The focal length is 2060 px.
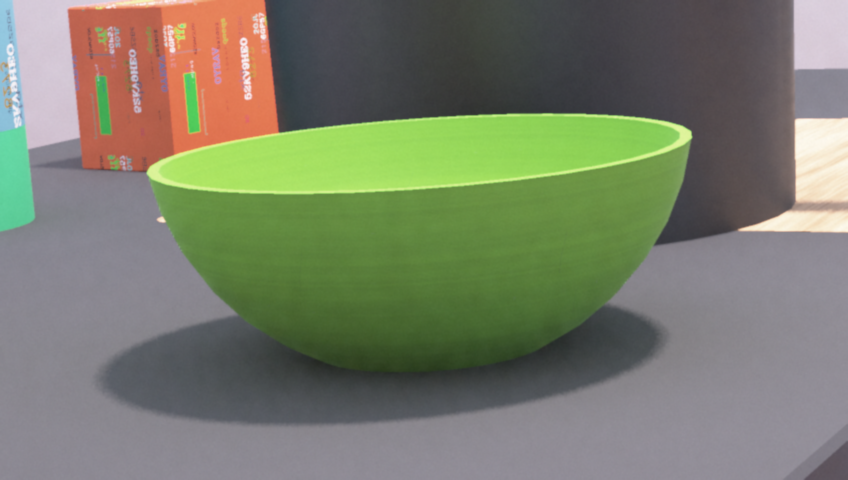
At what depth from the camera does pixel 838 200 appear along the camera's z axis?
768 mm

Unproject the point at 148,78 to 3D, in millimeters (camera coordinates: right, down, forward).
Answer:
(-130, -76, 975)

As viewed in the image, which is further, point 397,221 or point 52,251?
point 52,251

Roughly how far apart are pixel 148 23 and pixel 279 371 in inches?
17.46

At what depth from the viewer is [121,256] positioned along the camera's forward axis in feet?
2.482

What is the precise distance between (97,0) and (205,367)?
3047 mm

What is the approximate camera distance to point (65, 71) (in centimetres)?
356.1

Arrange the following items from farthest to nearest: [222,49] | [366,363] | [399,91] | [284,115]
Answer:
[222,49], [284,115], [399,91], [366,363]

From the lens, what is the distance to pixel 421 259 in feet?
1.650

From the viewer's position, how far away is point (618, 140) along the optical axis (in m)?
0.606

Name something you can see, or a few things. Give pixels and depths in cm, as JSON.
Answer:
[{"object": "bowl", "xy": [427, 242], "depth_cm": 50.0}]

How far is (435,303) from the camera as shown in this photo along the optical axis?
0.512 metres

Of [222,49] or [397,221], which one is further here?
[222,49]

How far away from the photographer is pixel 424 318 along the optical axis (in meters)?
0.516

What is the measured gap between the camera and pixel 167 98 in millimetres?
970

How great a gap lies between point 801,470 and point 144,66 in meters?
0.594

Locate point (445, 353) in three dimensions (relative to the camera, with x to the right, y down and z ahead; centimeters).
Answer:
(0.6, 2.9, 53.2)
